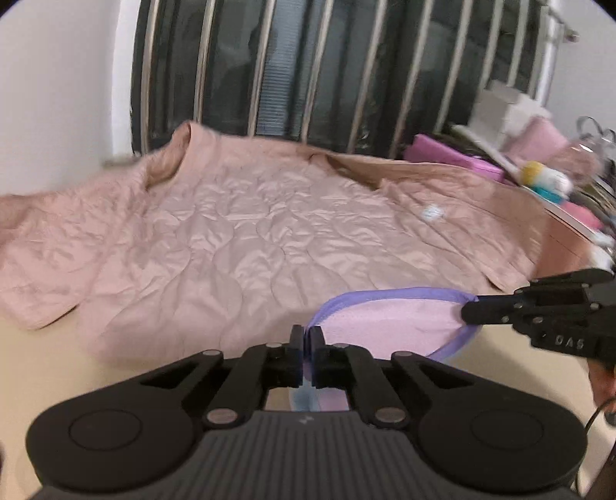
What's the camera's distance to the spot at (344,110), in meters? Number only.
0.686
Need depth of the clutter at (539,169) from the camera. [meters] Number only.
0.417
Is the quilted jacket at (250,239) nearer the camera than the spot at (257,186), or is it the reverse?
quilted jacket at (250,239)
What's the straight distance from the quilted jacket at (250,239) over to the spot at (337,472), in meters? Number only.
0.346
